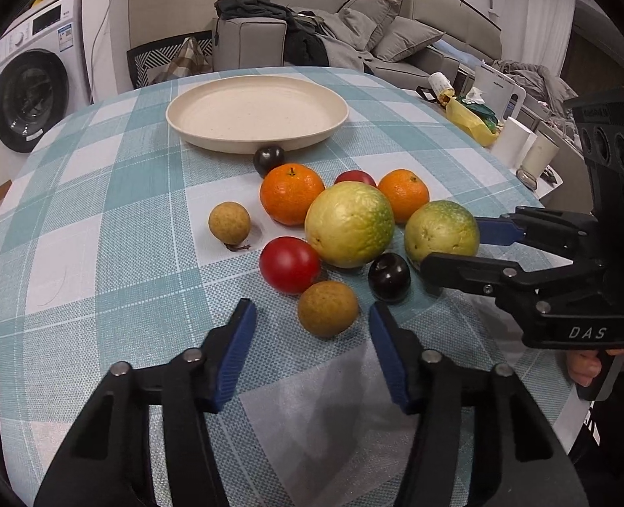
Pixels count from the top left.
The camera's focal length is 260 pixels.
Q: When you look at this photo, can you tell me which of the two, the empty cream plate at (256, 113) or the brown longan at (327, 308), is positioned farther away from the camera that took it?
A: The empty cream plate.
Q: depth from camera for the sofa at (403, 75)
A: 121.9 centimetres.
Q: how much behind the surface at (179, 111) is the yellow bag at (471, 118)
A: 33.0 centimetres.
